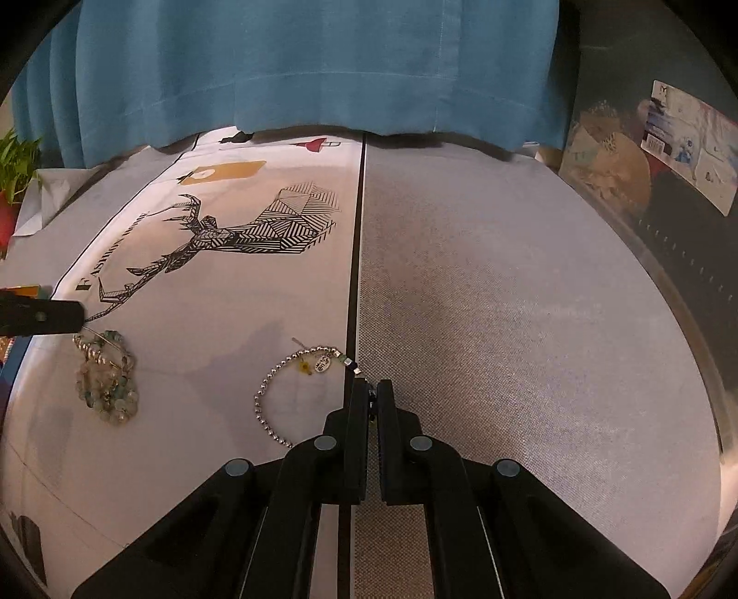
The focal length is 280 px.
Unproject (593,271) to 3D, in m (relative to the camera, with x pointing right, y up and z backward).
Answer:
(0.219, 0.039, -0.213)

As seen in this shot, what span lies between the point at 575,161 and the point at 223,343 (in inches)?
22.33

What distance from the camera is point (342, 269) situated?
186mm

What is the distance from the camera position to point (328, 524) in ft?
0.295

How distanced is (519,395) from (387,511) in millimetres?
90

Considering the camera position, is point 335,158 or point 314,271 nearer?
point 314,271

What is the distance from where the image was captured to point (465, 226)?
235mm

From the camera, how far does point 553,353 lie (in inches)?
5.93

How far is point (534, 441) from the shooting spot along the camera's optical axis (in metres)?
0.115

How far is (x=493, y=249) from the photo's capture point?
0.215 meters

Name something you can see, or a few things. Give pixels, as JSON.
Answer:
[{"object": "blue curtain", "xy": [300, 65]}, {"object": "potted plant", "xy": [14, 175]}, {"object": "silver bead bracelet", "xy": [277, 392]}]

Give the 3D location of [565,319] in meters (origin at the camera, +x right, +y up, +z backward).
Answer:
(0.141, -0.005, -0.170)

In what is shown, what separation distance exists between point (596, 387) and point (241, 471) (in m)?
0.193

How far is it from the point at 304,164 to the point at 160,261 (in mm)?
209

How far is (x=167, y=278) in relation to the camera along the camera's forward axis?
0.561 ft

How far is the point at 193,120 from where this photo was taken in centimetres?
35.3

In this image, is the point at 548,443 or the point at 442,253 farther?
the point at 442,253

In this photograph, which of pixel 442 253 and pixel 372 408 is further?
pixel 442 253
